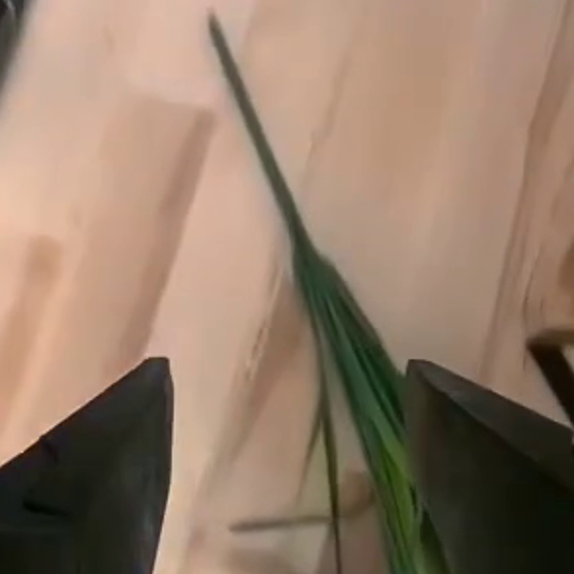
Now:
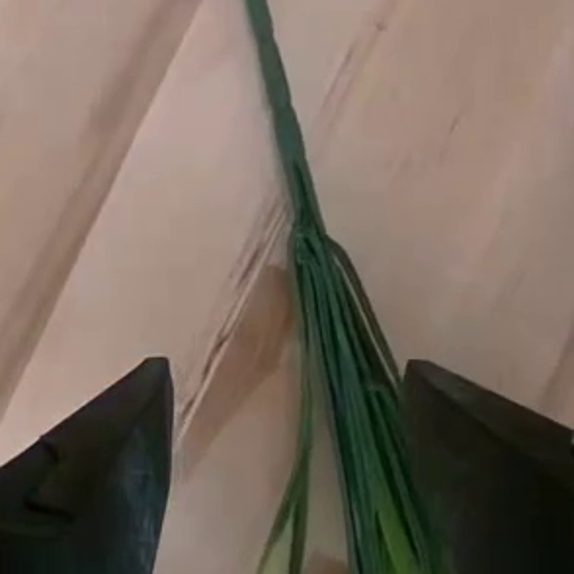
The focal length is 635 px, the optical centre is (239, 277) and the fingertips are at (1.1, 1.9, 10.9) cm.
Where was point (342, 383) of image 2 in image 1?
[343, 352]
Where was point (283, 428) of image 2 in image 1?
[310, 384]
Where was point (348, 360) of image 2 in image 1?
[344, 336]
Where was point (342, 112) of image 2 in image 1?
[315, 176]
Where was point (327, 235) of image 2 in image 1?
[318, 254]
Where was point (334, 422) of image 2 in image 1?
[343, 377]
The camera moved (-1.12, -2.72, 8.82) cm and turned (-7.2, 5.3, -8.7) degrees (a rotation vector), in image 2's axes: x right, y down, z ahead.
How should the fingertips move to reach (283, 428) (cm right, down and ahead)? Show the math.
Match in image 1: (310, 384)
Lens distortion: small
Without the rotation = (310, 384) rotated by (7.2, -5.3, 8.7) degrees = (240, 308)
Shift in y = 308 - 428 = -120 px
Pixels from centre = 308 - 277 = 31 px
Depth = (focal length * move down - pixels from centre * move ahead) / shift = (635 * (-2.72) - 31 * 8.82) / (-120) = (-1727.2 - 273.42) / (-120) = -2000.62 / (-120) = 16.7 cm
Right of the camera = (x - centre x) * depth / focal length = (283 - 239) * 16.7 / 635 = 1.2 cm
Down from the camera = (y - centre y) * depth / focal length = (428 - 277) * 16.7 / 635 = 4.0 cm
From the fingertips = (right, down, depth) - fingertips = (1.2, 4.0, 16.7) - (1.1, 1.9, 10.9) = (0.1, 2.1, 5.8) cm
Between the fingers? no
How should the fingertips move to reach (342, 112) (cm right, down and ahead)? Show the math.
Match in image 1: (315, 176)
Lens distortion: small
Without the rotation = (315, 176) rotated by (7.2, -5.3, 8.7) degrees = (278, 102)
Shift in x = 278 - 342 = -64 px
Pixels from centre = 278 - 239 = 39 px
Depth = (focal length * move right - pixels from centre * move ahead) / shift = (635 * (-1.12) - 39 * 8.82) / (-64) = (-711.2 - 343.98) / (-64) = -1055.18 / (-64) = 16.5 cm
Right of the camera = (x - centre x) * depth / focal length = (342 - 239) * 16.5 / 635 = 2.7 cm
Down from the camera = (y - centre y) * depth / focal length = (112 - 277) * 16.5 / 635 = -4.3 cm
From the fingertips = (right, down, depth) - fingertips = (2.7, -4.3, 16.5) - (1.1, 1.9, 10.9) = (1.6, -6.2, 5.6) cm
Between the fingers? no
